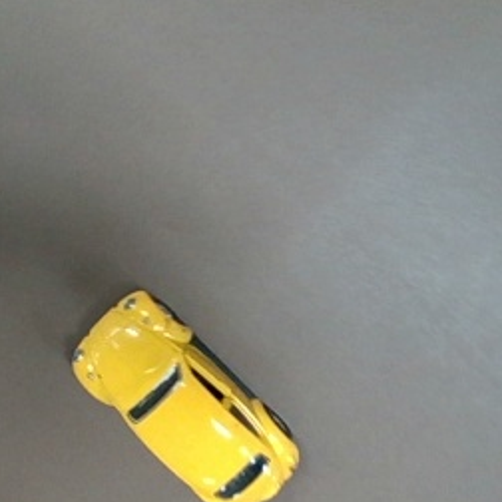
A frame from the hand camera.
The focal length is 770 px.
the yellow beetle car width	0.04 meters
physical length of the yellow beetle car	0.10 meters
